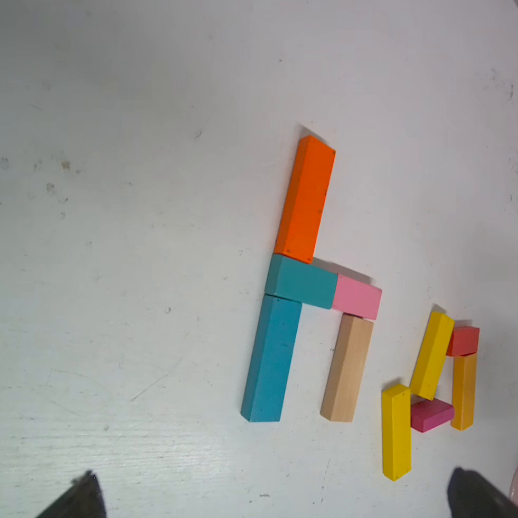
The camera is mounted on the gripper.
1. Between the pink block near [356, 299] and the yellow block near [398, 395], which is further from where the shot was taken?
the yellow block
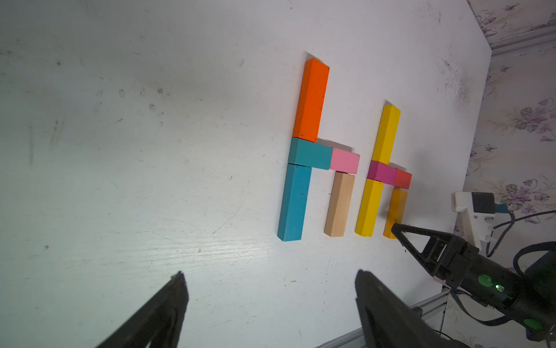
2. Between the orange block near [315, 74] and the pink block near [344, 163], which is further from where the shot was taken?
the pink block
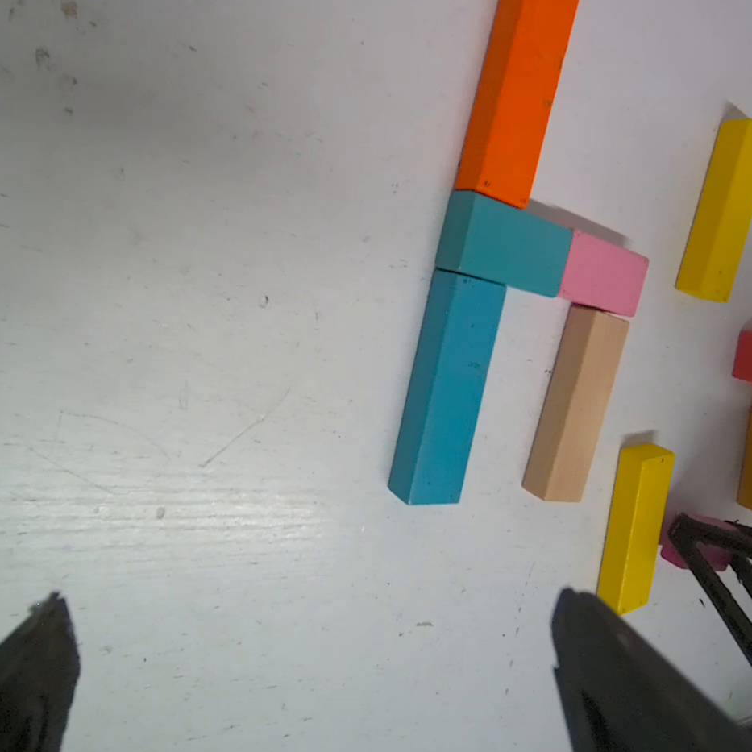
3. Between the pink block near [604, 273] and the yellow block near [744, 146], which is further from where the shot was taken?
the yellow block
